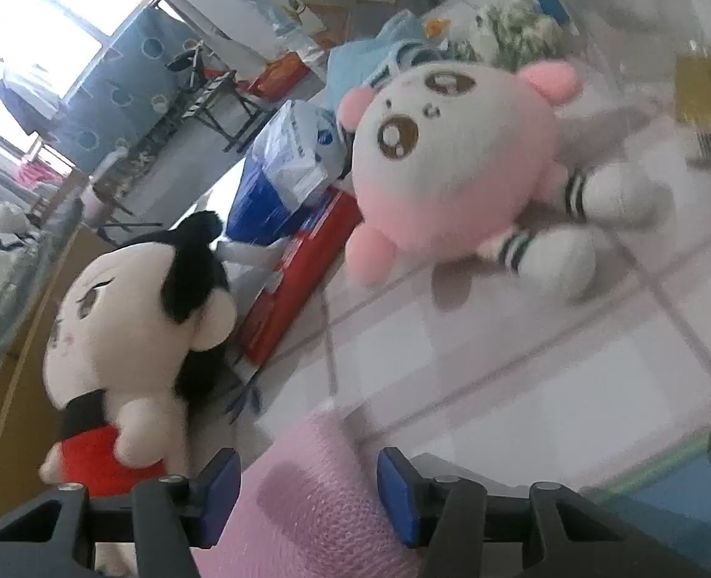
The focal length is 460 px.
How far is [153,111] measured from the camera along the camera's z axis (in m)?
3.455

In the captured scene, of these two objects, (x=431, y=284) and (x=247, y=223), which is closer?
(x=431, y=284)

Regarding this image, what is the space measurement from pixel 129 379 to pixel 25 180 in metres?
3.954

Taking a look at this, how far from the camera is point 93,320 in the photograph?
0.729ft

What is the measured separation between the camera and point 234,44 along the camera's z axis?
7.166ft

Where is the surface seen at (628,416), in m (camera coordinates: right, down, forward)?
(0.082, 0.035, 0.116)

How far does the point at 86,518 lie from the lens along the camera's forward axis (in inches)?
2.67

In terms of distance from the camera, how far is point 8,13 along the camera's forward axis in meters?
2.468

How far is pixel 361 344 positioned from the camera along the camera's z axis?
0.220m

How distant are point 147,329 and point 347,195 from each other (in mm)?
137

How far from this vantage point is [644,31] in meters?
0.155

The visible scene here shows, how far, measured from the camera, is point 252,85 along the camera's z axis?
2159mm

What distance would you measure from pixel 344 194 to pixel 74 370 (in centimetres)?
18.7

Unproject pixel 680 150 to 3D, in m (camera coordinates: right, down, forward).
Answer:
(0.143, -0.065, 0.159)

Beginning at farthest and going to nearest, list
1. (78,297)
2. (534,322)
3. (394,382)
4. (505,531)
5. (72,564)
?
(78,297), (394,382), (534,322), (505,531), (72,564)

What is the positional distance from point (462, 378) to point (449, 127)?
95mm

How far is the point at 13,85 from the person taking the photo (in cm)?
256.6

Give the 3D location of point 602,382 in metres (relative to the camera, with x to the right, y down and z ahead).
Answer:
(0.079, 0.027, 0.130)

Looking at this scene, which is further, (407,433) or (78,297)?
(78,297)

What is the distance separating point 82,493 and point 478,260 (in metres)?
0.178

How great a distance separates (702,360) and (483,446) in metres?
0.079

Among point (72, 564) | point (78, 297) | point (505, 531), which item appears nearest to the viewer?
point (72, 564)
